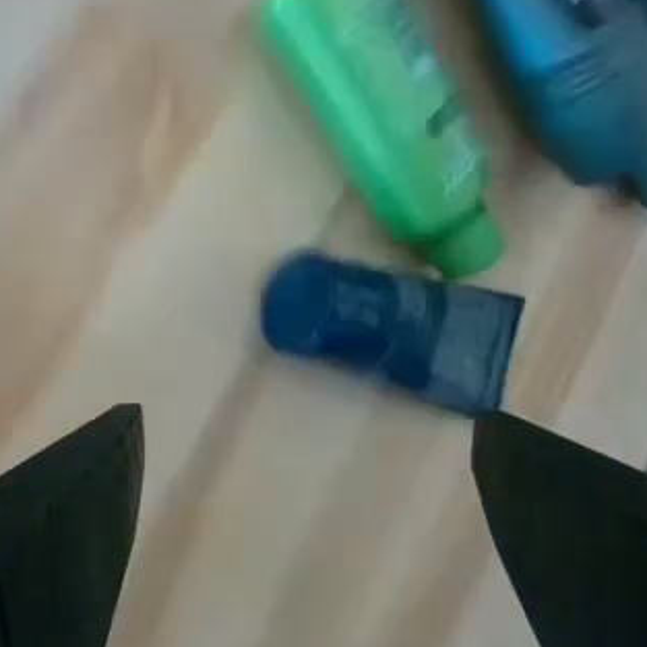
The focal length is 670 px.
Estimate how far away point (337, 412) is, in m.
0.207
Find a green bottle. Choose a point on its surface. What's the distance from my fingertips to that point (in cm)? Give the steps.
Where the fingertips would meet: at (311, 435), depth ~ 11.0 cm
Green bottle: at (342, 25), depth ~ 16.8 cm
Forward = object depth - fingertip depth = 16.8 - 11.0 = 5.8 cm
Right of the fingertips ~ 1.3 cm
Down from the fingertips ~ -9.3 cm
Straight-line distance = sqrt(forward**2 + right**2 + down**2) = sqrt(5.8**2 + 1.3**2 + (-9.3)**2) = 11.0 cm
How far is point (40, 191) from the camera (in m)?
0.162
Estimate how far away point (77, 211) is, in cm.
16.7
